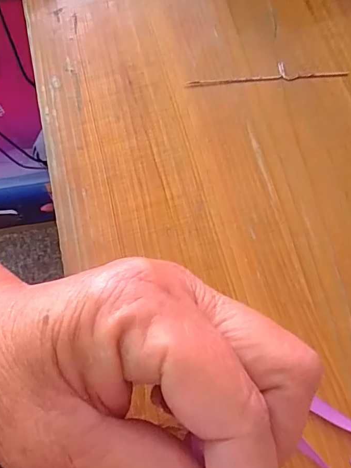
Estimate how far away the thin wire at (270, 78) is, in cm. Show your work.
Opposite edges: (187, 82), (348, 72)
Real span ≈ 12.1 cm
Span in pixels = √((348 − 187)² + (82 − 72)²) = 161 px
Focal length ≈ 410 px
Distance from the camera = focal length × real span ÷ span in pixels = 410 × 12.1 ÷ 161 = 30.8 cm
